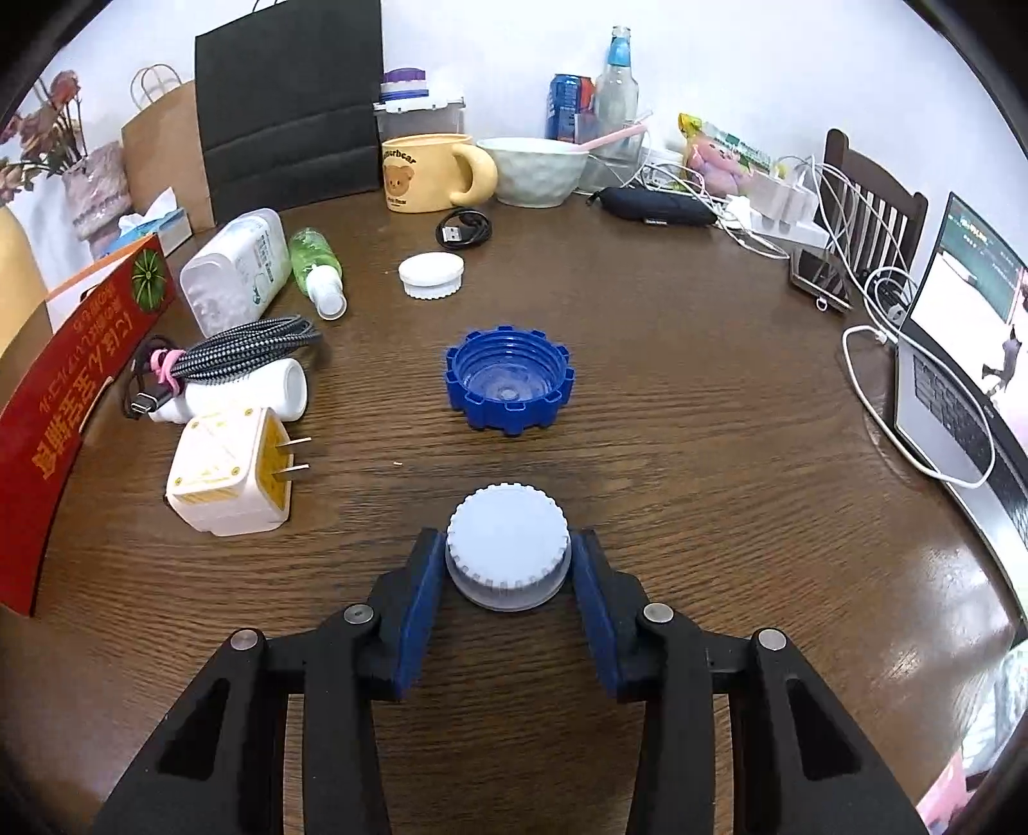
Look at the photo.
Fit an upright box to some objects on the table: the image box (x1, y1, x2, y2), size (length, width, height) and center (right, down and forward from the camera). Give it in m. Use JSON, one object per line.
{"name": "white power adapter", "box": [166, 407, 310, 536], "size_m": [0.051, 0.038, 0.032], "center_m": [-0.101, 0.022, 0.121]}
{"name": "blue plastic cap", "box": [445, 325, 575, 435], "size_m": [0.050, 0.047, 0.022], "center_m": [-0.003, -0.013, 0.165]}

